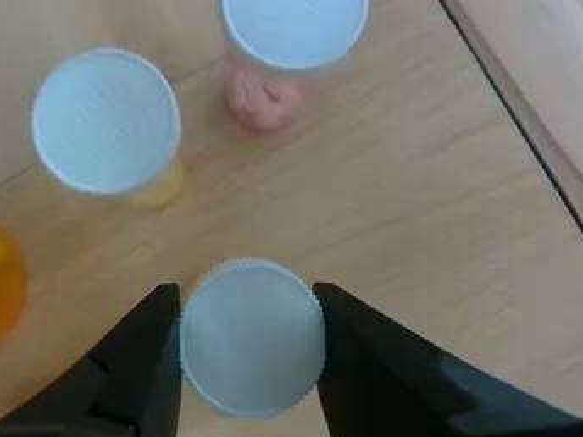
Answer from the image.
Q: Camera-to-white-capped bottle at x=253, y=339 range? Measure in millimeters. Answer in a sentence.
A: The estimated depth of the white-capped bottle at x=253, y=339 from the camera is 95 mm.
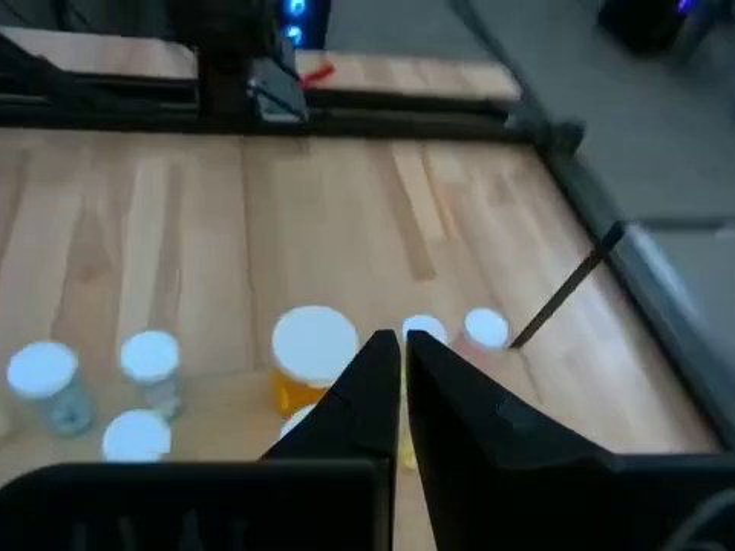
Q: Camera-to-point x=310, y=325 range? Measure in millimeters. Answer in a sentence.
A: The estimated depth of point x=310, y=325 from the camera is 262 mm.
